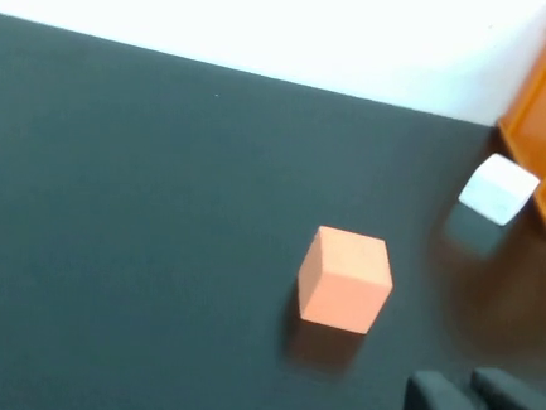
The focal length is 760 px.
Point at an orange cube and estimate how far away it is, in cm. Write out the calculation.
Location: (346, 279)
Edge pixels: (333, 327), (357, 233)
Size in the image = √((357 − 333)² + (327 − 233)²) = 97 px
True size ≈ 5.2 cm
Distance from the camera = focal length × true size / size in the image = 760 × 5.2 / 97 = 40.7 cm
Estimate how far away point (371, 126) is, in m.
0.589
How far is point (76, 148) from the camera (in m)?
0.480
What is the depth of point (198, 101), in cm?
56.0
